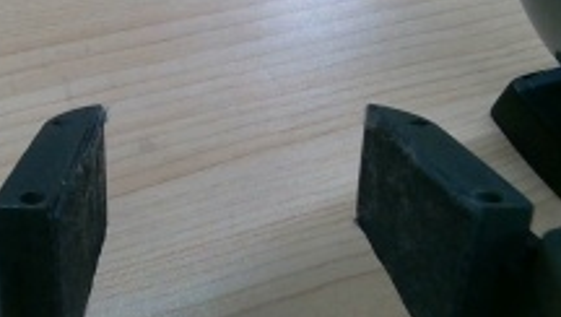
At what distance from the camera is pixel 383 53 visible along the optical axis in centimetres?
23.3

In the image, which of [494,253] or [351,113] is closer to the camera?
[494,253]

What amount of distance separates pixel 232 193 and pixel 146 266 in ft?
0.119

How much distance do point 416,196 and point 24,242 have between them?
0.188 ft

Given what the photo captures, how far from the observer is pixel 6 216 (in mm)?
68

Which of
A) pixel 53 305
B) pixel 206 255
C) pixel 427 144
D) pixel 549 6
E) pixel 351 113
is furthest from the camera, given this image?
pixel 351 113

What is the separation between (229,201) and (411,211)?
0.091 m

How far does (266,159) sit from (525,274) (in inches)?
4.57

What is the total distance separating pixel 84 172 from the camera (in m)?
0.084

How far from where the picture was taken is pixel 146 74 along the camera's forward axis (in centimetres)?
20.5

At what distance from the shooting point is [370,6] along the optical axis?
25.1cm

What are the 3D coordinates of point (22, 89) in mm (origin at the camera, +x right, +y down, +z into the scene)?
(-93, -25, 190)

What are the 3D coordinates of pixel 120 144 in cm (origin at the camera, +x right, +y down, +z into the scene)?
(-5.4, -0.5, 18.3)

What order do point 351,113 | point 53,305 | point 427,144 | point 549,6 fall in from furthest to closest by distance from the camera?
point 351,113 > point 549,6 > point 427,144 > point 53,305

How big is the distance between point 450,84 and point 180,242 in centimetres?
12.3

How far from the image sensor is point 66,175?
0.076 meters

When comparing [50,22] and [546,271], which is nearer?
[546,271]

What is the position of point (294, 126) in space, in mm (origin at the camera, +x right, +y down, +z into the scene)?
(4, -12, 200)

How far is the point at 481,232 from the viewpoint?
7.7 cm

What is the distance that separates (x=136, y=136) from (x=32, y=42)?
0.211ft

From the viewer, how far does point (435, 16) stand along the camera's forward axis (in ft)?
0.828

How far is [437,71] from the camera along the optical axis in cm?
23.0

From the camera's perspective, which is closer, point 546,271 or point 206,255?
point 546,271
